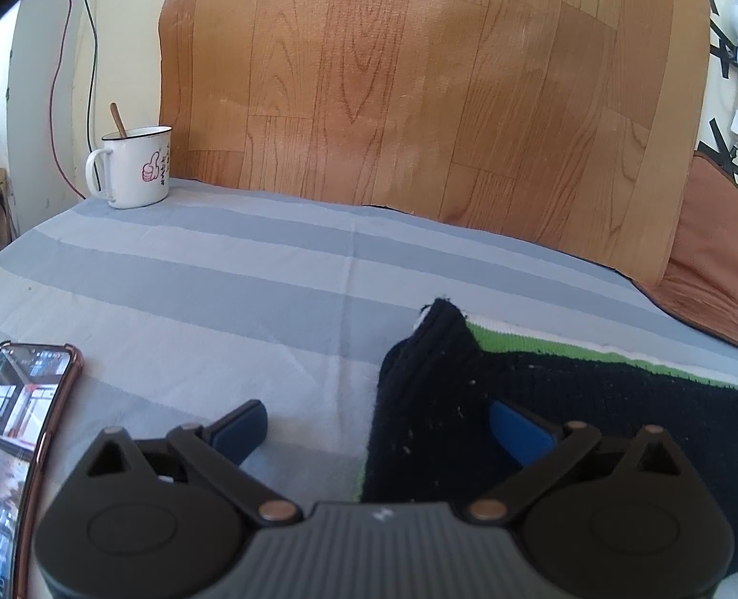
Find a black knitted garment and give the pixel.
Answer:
(589, 389)

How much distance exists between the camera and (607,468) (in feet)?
0.24

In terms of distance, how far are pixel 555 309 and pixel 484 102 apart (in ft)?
0.84

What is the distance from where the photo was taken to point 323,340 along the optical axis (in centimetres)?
19.9

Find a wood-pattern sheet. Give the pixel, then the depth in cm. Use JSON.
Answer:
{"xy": [421, 112], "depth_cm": 37.6}

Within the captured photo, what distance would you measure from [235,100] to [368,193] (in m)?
0.22

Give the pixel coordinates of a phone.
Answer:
(25, 423)

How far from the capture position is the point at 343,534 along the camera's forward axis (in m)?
0.05

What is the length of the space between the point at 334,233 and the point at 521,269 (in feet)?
0.63

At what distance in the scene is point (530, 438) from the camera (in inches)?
4.00

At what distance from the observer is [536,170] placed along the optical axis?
39.5cm

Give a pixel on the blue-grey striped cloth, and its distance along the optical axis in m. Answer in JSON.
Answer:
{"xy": [206, 289], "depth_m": 0.221}

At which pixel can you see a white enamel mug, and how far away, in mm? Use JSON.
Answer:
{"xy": [135, 167], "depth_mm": 304}

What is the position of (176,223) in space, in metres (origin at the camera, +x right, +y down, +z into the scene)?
(-0.187, -0.076, 0.304)

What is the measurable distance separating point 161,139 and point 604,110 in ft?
1.74

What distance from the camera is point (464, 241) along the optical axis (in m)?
0.38

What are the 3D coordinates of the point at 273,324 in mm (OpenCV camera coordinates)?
(-56, 14, 204)

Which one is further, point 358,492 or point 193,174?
point 193,174

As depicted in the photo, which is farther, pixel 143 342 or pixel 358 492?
pixel 143 342

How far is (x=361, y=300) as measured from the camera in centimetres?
23.8

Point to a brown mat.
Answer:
(709, 241)

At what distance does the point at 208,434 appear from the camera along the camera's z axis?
92 millimetres

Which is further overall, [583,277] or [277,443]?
[583,277]
